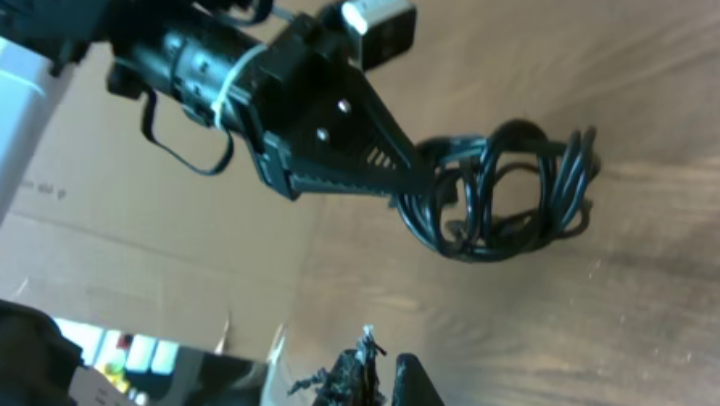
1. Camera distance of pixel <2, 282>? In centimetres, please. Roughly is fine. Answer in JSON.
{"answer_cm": 87}
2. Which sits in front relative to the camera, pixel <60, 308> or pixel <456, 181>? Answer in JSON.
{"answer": "pixel <456, 181>"}
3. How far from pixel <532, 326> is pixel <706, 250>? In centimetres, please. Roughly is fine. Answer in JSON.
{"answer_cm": 16}
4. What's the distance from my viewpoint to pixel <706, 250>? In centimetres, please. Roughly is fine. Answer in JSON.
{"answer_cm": 33}
